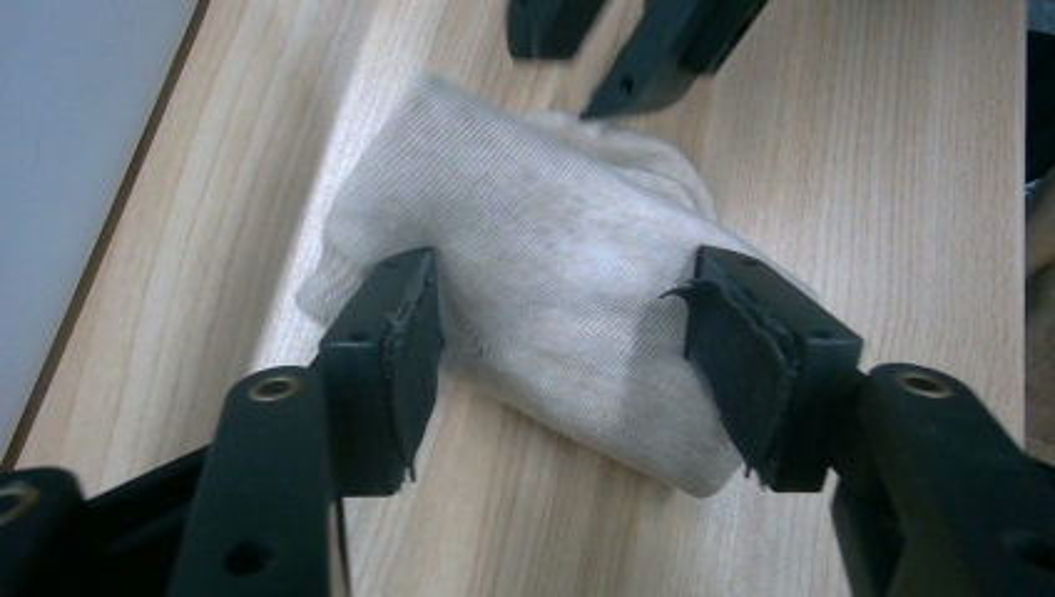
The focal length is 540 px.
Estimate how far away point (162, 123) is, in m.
0.140
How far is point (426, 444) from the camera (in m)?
0.121
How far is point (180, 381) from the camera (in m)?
0.124
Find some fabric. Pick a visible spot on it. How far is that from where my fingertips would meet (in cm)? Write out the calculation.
Where the fingertips would meet: at (551, 275), depth ≈ 10.8 cm
Fabric: at (558, 205), depth ≈ 9.8 cm
Forward = object depth - fingertip depth = 9.8 - 10.8 = -1.0 cm
Right of the fingertips ≈ 0.1 cm
Down from the fingertips ≈ -1.2 cm
Straight-line distance = √(forward² + right² + down²) = √((-1.0)² + 0.1² + (-1.2)²) = 1.6 cm
